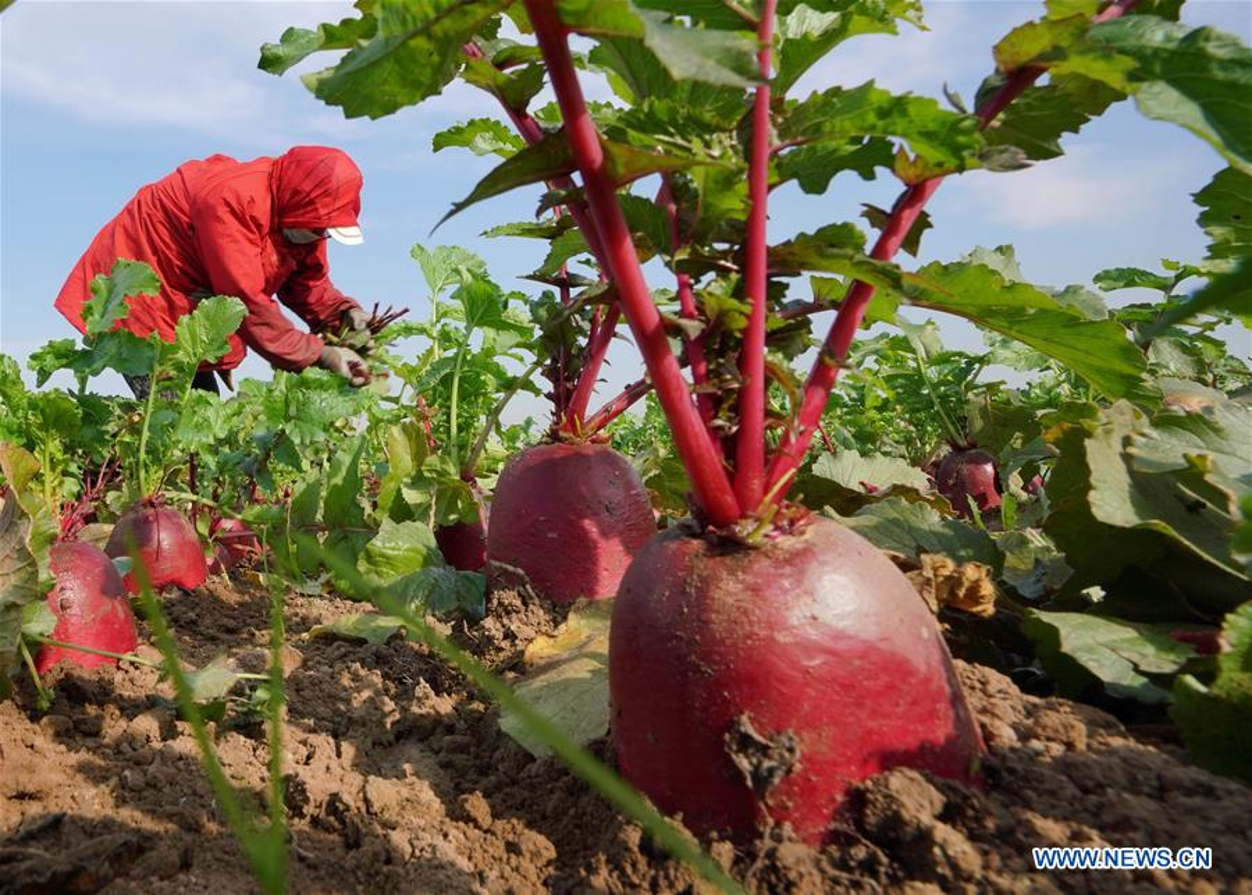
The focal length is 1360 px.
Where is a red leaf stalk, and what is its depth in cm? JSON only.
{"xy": [687, 305], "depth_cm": 44.2}
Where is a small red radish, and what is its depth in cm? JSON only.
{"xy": [776, 679], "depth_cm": 39.4}
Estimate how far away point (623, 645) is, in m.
0.418
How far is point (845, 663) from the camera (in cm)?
39.7
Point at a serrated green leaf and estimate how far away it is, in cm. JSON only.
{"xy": [885, 121], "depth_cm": 40.4}
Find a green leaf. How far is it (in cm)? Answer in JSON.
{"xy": [1032, 323], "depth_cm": 47.4}
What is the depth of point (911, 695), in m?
0.402
